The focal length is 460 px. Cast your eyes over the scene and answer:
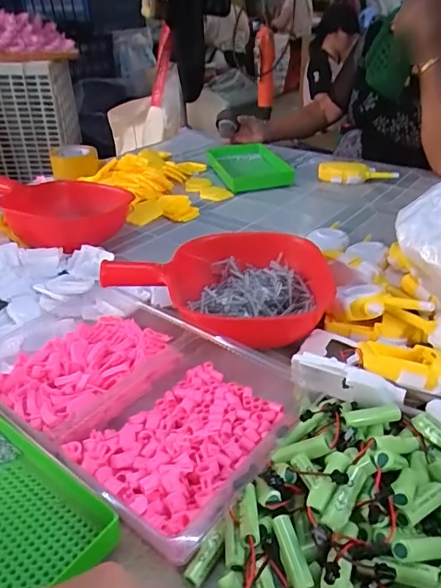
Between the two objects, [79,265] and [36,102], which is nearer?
[79,265]

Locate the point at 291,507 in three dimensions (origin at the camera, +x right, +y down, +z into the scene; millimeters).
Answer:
(55, 167, 362)

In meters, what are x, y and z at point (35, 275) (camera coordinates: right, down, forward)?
(-0.270, -0.027, 0.676)

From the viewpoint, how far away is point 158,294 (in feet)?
2.145

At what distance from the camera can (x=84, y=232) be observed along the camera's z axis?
0.764 m

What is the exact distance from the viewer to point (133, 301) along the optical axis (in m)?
0.638

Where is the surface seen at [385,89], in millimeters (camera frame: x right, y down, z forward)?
(353, -437, 991)

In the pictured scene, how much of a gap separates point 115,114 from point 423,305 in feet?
4.259

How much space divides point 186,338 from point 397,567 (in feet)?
0.953

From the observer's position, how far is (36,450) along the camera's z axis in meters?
0.433

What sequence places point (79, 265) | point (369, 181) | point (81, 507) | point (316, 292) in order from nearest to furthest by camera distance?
point (81, 507) → point (316, 292) → point (79, 265) → point (369, 181)

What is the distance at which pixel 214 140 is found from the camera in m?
1.338

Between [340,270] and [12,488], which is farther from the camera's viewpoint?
[340,270]

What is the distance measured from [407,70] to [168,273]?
2.454 feet

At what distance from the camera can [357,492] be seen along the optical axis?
0.340 metres

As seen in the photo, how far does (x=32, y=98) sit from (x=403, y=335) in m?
2.605

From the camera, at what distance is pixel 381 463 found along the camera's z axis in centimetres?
35.2

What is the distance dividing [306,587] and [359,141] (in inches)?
45.46

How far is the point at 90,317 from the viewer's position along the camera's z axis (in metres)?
0.616

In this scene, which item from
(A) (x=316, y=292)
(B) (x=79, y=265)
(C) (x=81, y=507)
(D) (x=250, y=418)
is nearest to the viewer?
(C) (x=81, y=507)

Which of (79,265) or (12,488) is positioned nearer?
(12,488)

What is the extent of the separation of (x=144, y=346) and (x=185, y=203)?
47.2cm

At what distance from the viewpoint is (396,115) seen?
1123 mm
